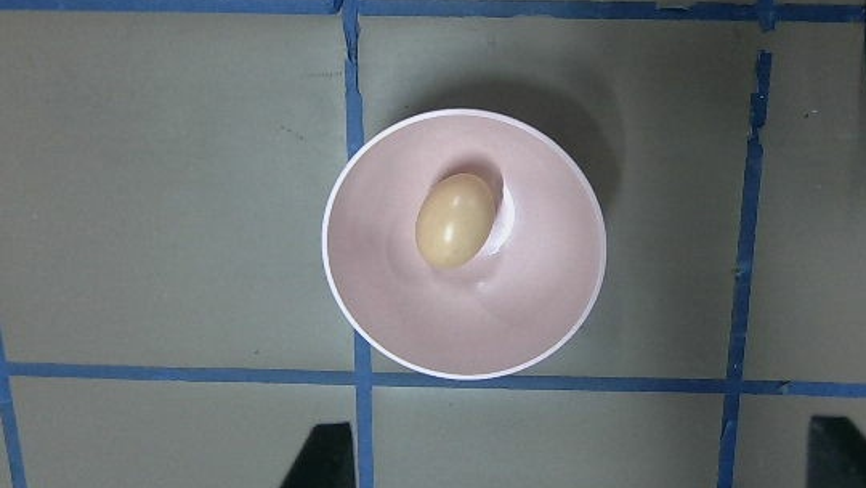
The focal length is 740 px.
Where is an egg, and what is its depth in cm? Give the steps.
Location: (457, 211)
Endpoints: (432, 265), (477, 175)
Size in the image = √((477 − 432)² + (265 − 175)²) = 101 px
True size ≈ 5.8 cm
Depth = focal length × true size ÷ size in the image = 740 × 5.8 ÷ 101 = 42.5 cm
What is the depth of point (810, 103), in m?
0.44
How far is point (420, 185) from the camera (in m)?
0.44
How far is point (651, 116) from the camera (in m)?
0.44
